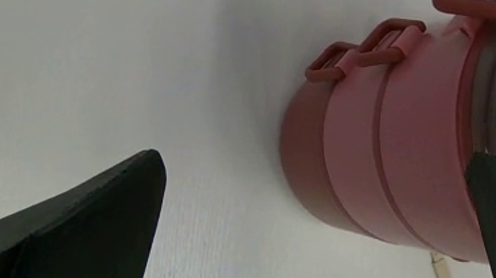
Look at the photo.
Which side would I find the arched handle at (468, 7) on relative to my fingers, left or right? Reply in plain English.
I'd say right.
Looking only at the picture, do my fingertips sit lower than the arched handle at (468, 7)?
Yes.
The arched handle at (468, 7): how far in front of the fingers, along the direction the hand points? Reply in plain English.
Roughly 0.102 meters.
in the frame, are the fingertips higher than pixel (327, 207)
Yes.
